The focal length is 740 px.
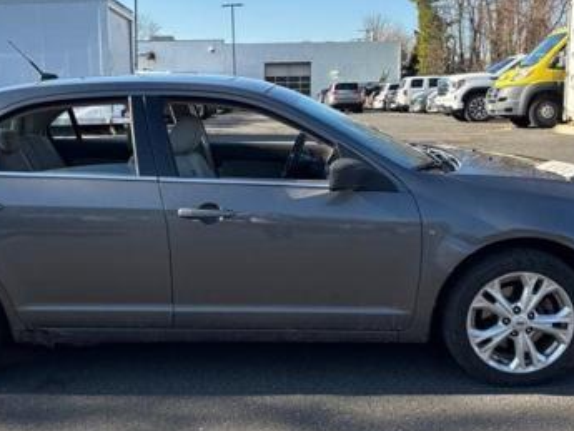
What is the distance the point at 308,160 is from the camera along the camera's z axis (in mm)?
4095

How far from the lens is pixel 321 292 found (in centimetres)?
364

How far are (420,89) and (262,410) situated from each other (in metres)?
34.8

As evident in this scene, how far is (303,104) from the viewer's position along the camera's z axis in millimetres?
3941

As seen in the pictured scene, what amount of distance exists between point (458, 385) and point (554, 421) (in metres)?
0.49

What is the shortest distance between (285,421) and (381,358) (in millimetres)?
882

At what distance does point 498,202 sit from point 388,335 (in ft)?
2.72

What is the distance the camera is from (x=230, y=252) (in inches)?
140

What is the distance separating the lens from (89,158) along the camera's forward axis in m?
4.40

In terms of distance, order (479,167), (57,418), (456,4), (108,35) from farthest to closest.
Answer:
(456,4) > (108,35) > (479,167) > (57,418)

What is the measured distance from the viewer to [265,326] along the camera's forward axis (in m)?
3.68

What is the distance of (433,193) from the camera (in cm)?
364

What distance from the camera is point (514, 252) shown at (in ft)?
12.0

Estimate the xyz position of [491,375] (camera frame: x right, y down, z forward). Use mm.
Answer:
(992, 780, 3751)

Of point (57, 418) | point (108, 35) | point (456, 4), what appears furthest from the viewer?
point (456, 4)

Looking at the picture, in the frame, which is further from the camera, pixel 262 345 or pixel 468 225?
pixel 262 345

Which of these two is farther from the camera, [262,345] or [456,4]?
[456,4]

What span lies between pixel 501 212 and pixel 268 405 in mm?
1432

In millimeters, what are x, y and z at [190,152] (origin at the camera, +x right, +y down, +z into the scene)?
(-511, -334, 3893)

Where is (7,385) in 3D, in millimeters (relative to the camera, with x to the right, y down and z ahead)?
(-1447, 880, 3750)

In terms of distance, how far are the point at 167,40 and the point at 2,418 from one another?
2167 inches

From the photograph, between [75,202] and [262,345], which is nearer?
[75,202]

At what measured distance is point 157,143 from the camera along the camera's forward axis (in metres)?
3.67
